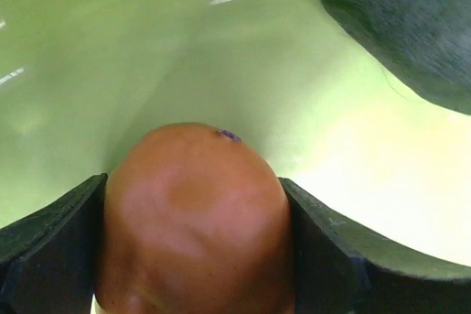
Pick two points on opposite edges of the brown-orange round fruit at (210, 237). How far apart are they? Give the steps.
Actual span ≈ 5.5 cm
Opposite edges: (102, 237), (291, 237)
Span in the image = 291 - 102 = 189 px
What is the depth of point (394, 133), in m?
0.167
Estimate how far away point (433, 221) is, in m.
0.185
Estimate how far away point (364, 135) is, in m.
0.165
